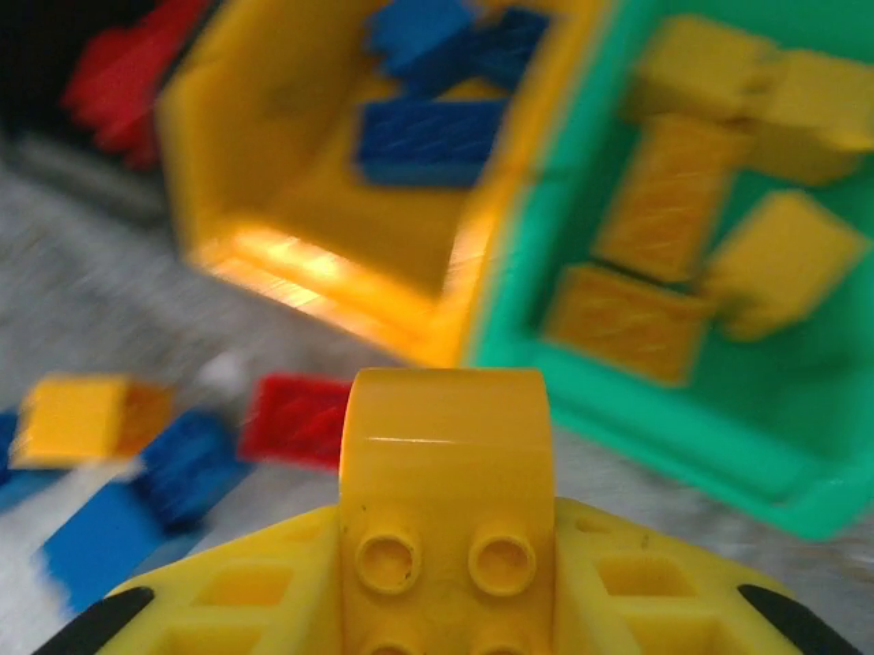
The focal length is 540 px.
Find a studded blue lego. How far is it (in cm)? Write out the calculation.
Location: (424, 37)
Endpoints: (370, 49), (470, 49)
Apparent span = 470 − 370 = 100 px
Actual span ≈ 4.3 cm
Distance = focal length × actual span ÷ apparent span = 540 × 4.3 ÷ 100 = 23.2 cm
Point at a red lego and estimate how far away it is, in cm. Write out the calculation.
Location: (298, 410)
Endpoints: (287, 461), (301, 375)
Apparent span = √((301 − 287)² + (461 − 375)²) = 87 px
Actual span ≈ 3.2 cm
Distance = focal length × actual span ÷ apparent span = 540 × 3.2 ÷ 87 = 19.9 cm
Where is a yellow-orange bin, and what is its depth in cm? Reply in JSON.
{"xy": [265, 201], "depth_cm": 21.8}
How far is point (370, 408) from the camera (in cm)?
8.1
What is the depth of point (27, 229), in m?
0.270
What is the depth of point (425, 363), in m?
0.191
